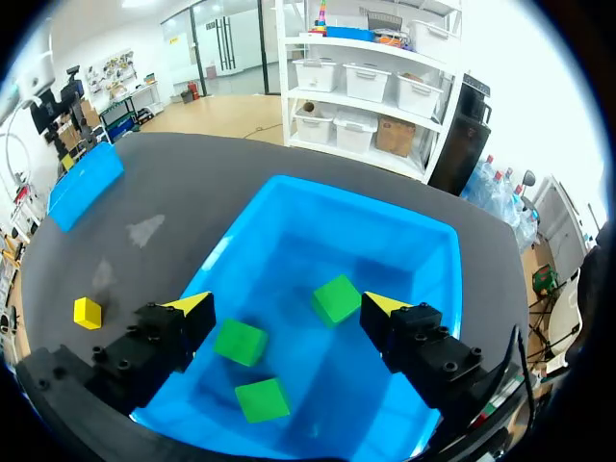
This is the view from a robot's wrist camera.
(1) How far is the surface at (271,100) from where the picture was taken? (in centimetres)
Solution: Roughly 261.5 centimetres.
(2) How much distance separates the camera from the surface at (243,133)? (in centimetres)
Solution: Roughly 192.2 centimetres.
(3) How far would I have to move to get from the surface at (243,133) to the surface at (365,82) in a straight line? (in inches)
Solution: Roughly 53.9 inches.
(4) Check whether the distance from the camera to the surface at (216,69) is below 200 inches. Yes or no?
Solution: Yes.
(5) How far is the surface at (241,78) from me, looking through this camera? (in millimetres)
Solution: Roughly 2730 millimetres.
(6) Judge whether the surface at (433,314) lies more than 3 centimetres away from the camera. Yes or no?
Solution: Yes.
